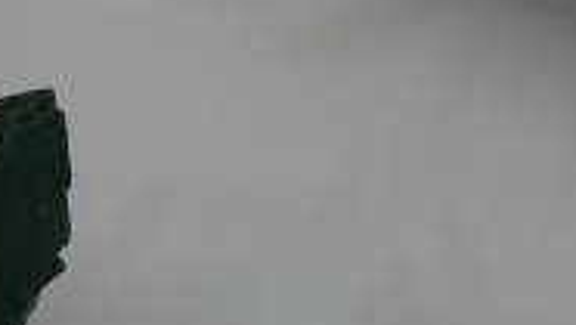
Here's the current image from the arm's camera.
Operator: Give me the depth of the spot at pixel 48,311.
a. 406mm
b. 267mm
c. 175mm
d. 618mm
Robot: c
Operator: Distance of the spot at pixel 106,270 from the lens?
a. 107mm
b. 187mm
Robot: b
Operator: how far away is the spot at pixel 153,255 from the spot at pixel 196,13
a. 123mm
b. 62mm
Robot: a
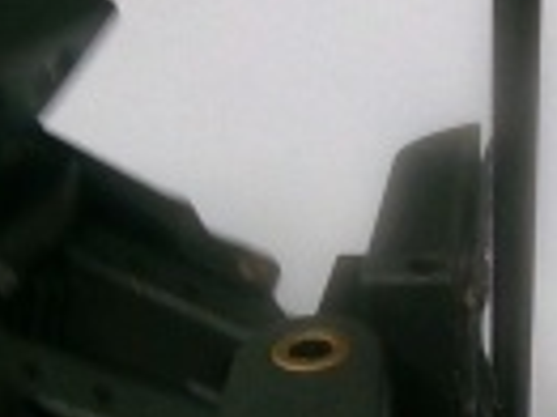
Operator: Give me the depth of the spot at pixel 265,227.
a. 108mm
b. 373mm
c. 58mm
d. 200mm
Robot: b
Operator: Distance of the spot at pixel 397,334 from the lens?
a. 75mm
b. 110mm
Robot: a
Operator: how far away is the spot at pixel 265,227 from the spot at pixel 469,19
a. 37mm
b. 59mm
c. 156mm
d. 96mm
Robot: c
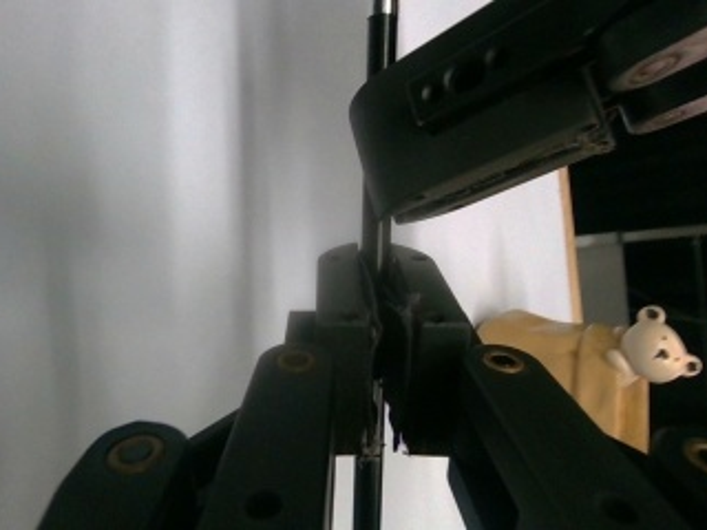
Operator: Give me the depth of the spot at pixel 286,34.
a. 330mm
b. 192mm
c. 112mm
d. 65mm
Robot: b
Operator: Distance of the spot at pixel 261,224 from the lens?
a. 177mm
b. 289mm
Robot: a
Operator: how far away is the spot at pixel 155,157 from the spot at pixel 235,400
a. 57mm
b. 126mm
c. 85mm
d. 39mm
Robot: c
